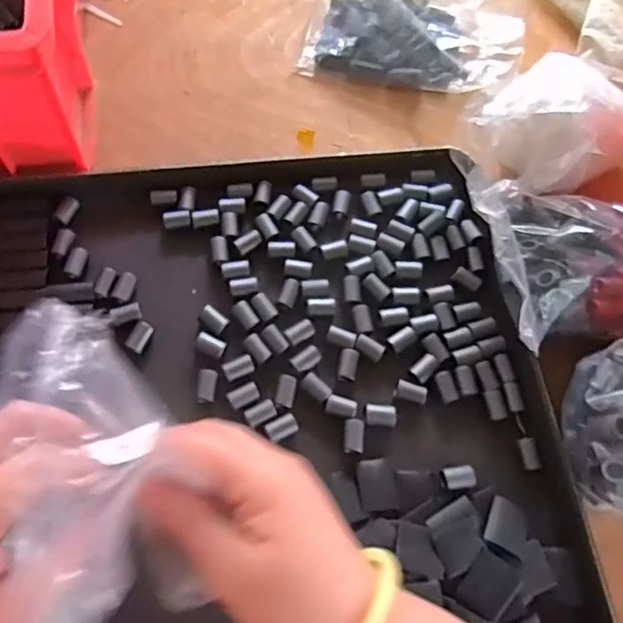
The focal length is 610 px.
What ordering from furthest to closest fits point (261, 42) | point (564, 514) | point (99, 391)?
point (261, 42), point (564, 514), point (99, 391)

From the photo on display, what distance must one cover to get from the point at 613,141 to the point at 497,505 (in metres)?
0.279

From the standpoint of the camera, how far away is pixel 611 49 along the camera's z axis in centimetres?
52.8

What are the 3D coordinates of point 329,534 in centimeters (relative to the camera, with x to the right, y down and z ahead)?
(0.7, 9.0, 25.5)

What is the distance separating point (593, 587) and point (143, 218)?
385mm

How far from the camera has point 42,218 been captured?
1.416 feet

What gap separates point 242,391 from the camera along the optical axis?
40.7 centimetres

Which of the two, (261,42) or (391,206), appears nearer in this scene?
(391,206)

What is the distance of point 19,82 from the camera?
1.156 feet

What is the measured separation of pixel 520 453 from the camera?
0.414m

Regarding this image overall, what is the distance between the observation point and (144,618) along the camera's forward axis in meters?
0.485

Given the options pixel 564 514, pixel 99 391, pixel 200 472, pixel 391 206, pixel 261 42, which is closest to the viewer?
pixel 99 391

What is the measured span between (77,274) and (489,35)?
41.3 cm

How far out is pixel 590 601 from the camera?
15.11 inches

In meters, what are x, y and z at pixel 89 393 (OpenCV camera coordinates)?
(-0.082, 0.030, 0.224)

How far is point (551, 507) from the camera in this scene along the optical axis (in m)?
0.404

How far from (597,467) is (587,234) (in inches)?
6.06

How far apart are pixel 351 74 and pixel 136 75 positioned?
185mm

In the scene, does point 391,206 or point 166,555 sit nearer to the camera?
point 166,555

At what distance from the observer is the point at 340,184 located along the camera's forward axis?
18.44 inches

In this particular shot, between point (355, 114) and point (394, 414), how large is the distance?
0.853 feet

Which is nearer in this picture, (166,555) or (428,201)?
(166,555)

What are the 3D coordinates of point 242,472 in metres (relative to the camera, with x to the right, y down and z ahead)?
(-0.029, 0.065, 0.253)
